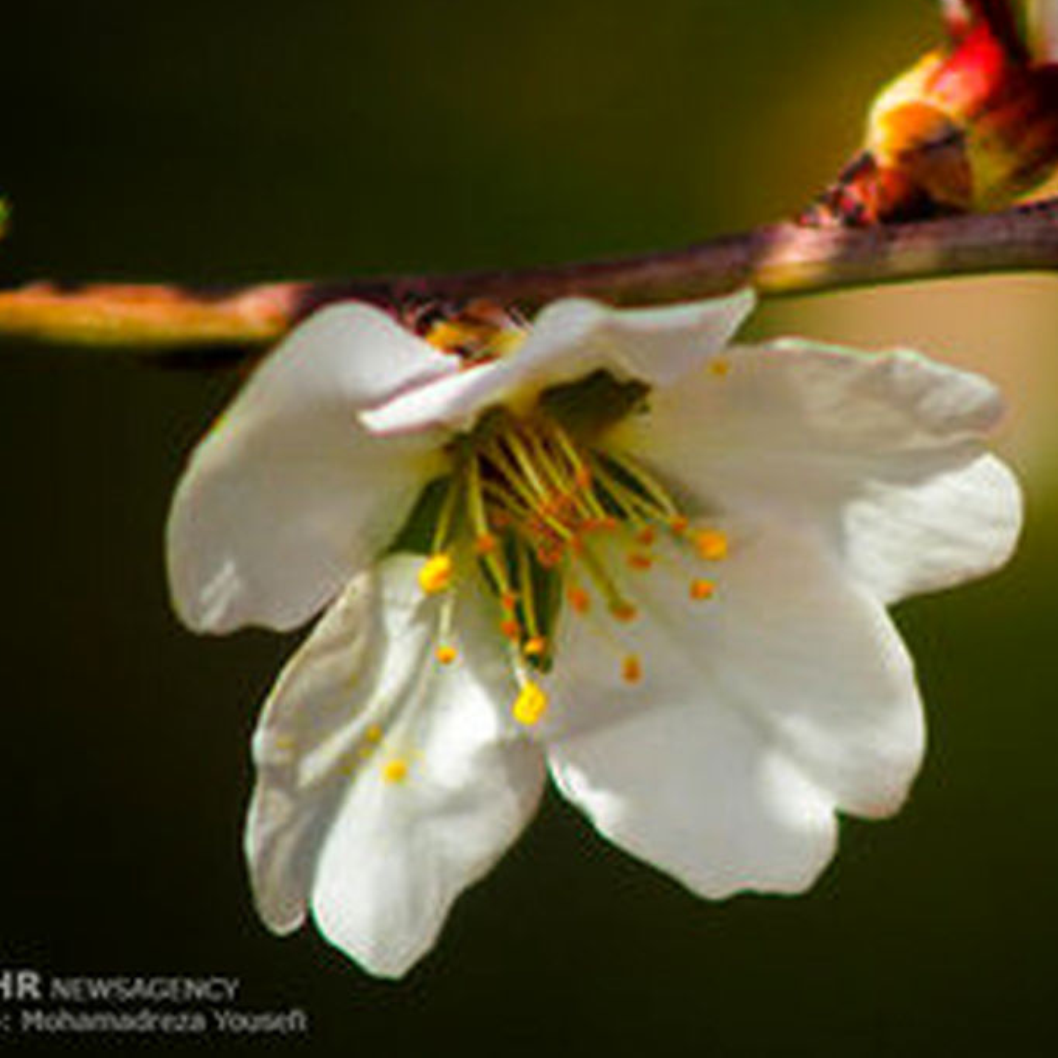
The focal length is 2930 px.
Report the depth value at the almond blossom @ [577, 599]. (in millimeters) 132
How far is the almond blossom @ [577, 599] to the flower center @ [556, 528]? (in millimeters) 3
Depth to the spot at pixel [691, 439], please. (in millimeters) 130
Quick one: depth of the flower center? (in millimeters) 132
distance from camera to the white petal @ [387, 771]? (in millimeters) 128
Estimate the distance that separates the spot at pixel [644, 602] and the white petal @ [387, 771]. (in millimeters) 14
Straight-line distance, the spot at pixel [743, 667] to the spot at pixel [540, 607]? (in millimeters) 12
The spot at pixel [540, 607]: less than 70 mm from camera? no
